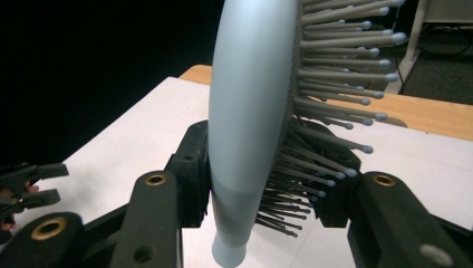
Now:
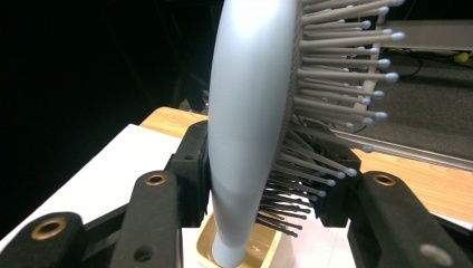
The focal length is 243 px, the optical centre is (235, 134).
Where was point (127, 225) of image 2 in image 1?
on the gripper
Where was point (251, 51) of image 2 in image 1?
moved
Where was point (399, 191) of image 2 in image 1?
on the gripper
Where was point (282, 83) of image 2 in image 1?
on the gripper
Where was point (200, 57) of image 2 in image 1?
hidden
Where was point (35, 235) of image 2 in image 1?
on the gripper
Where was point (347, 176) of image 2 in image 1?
on the gripper
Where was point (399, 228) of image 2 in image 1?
on the gripper
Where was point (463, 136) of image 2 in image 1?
out of view
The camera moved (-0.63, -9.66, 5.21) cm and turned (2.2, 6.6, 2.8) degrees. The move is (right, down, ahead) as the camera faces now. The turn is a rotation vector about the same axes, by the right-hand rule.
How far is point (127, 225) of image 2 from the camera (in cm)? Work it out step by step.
Match in image 1: it moves with the camera, so can't triangulate
Estimated depth ≈ 5.6 cm
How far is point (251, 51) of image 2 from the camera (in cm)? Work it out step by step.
Match in image 1: it moved, so can't triangulate
Estimated depth ≈ 5.5 cm
